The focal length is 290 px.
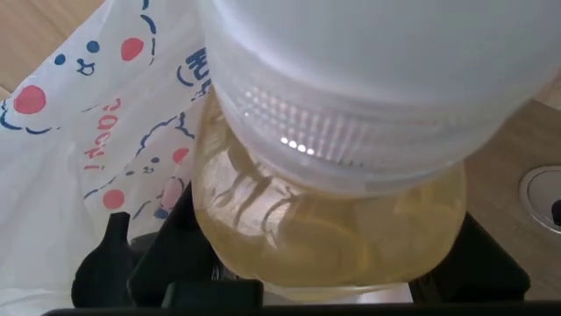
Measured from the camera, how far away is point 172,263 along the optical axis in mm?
72

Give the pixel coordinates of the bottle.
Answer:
[324,229]

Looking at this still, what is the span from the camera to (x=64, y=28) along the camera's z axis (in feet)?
1.415

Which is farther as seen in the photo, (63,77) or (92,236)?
(92,236)

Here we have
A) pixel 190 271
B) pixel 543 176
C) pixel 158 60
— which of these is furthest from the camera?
pixel 543 176

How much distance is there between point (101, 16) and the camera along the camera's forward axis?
13.1 centimetres

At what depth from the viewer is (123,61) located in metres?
0.143

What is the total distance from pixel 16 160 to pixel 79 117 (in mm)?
33

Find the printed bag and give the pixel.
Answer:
(96, 114)

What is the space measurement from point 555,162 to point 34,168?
0.374m

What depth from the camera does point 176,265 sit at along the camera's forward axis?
7.2 cm

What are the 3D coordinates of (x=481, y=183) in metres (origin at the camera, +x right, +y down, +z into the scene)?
(0.175, 0.023, 0.247)

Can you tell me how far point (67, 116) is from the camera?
139 millimetres

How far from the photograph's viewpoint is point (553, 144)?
253mm

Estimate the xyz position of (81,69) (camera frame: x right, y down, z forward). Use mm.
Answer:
(-92, -41, 132)

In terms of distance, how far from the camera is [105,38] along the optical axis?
0.132 m

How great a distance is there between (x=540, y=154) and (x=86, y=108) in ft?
1.134

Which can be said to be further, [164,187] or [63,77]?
[164,187]

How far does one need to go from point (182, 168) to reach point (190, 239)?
167 mm
